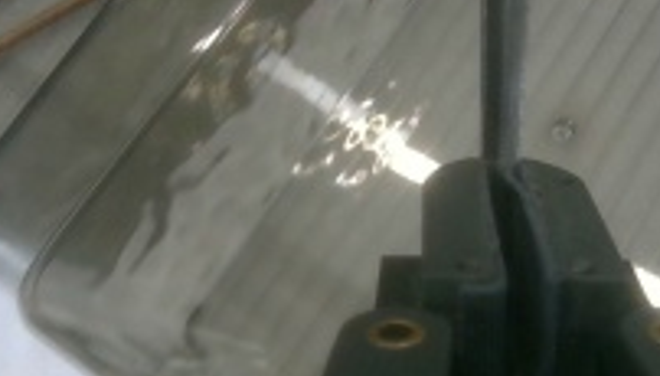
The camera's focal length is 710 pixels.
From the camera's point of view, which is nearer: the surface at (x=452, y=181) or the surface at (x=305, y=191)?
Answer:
surface at (x=452, y=181)
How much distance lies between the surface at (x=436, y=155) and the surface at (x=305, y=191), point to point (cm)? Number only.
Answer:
4.7
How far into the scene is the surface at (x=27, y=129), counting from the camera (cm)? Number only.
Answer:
19.9
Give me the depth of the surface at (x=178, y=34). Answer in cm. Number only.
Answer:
21.9
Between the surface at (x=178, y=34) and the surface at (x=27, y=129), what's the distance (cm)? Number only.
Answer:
5.0
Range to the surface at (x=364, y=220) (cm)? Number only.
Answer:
24.1
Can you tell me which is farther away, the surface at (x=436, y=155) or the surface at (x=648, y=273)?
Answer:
surface at (x=436, y=155)
